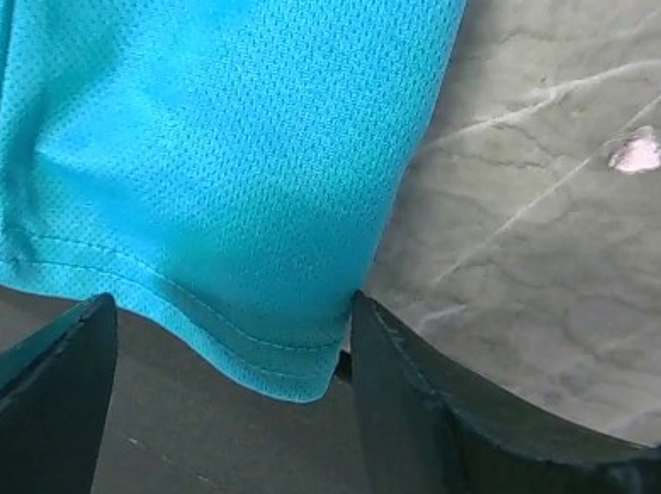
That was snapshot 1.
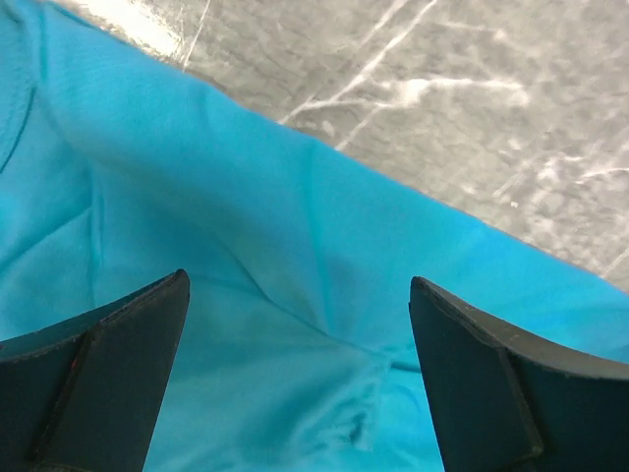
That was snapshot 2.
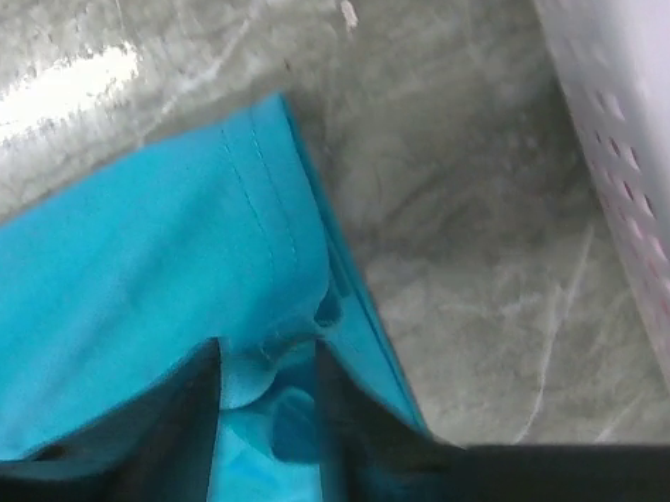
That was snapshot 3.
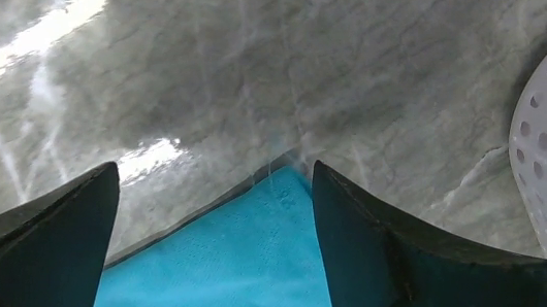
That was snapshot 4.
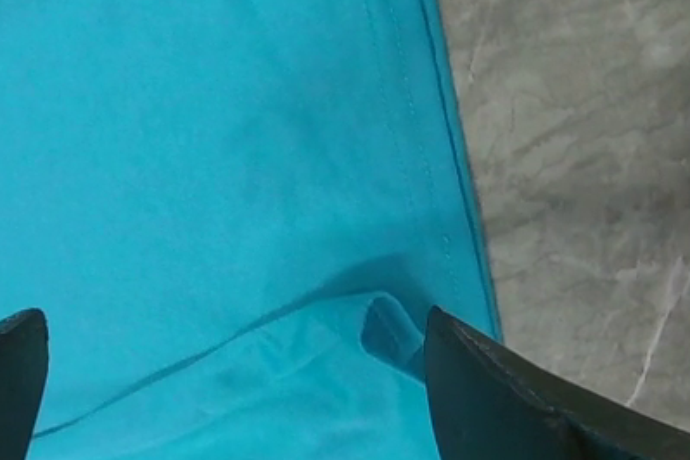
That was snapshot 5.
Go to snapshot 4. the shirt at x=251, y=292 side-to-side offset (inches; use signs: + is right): 0.7
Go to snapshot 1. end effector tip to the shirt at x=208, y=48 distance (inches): 2.3
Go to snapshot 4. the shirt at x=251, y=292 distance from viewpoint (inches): 7.7
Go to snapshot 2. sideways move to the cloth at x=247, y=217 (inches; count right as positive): -1.0
